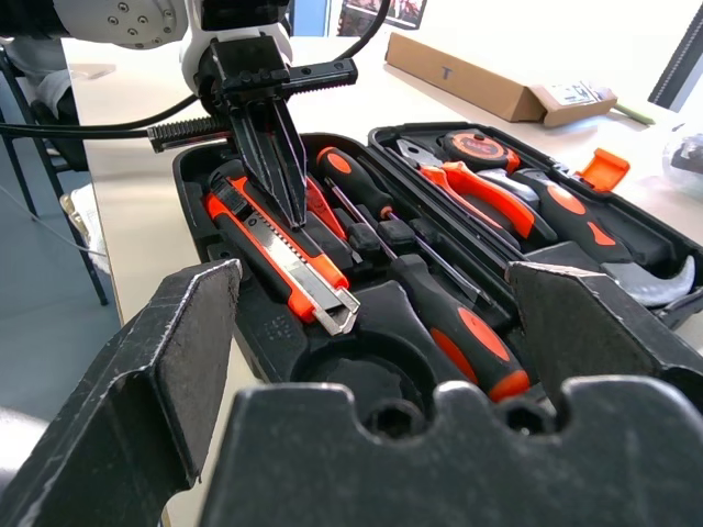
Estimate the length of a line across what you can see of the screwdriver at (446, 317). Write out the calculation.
Physical span ≈ 2.1 cm
Edge pixels: (429, 333), (461, 304)
Span in the image = √((461 − 429)² + (333 − 304)²) = 43 px
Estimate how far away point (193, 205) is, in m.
0.23
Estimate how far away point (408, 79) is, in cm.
60.9
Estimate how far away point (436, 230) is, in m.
0.27
